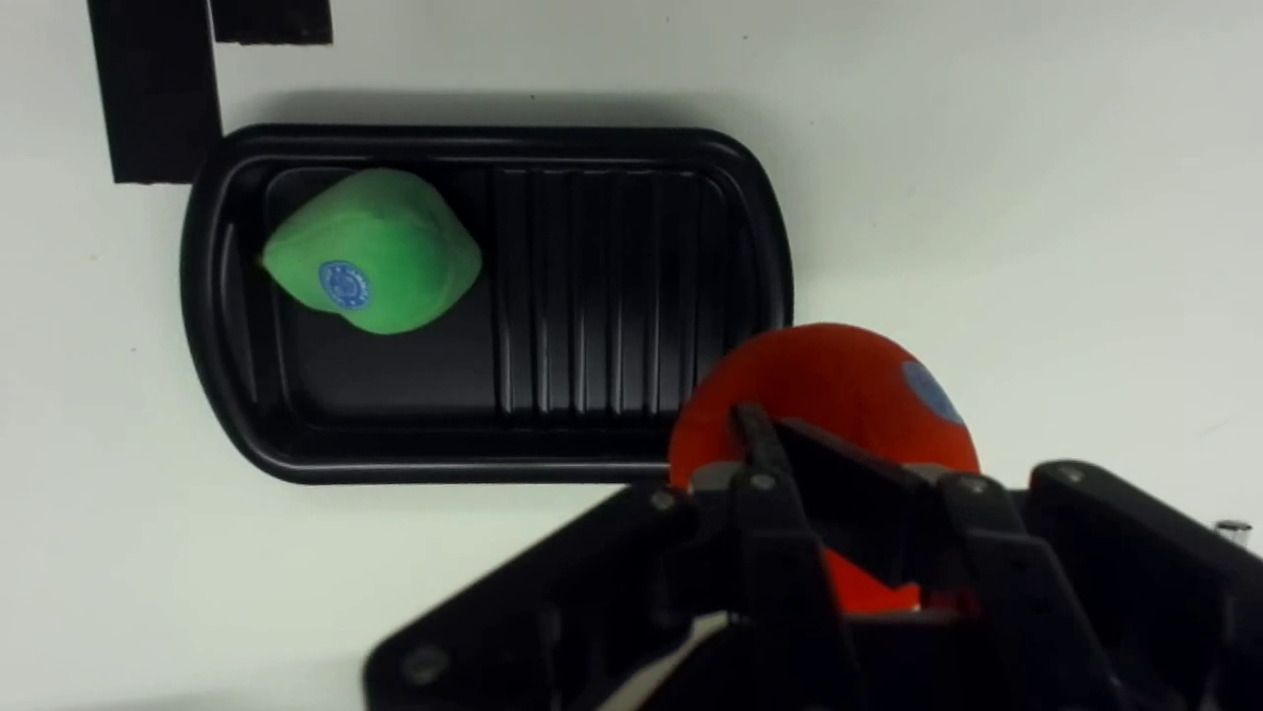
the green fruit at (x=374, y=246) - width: 2.6 in
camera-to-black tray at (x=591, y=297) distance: 13.0 in
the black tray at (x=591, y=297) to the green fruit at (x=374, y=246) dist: 4.0 in
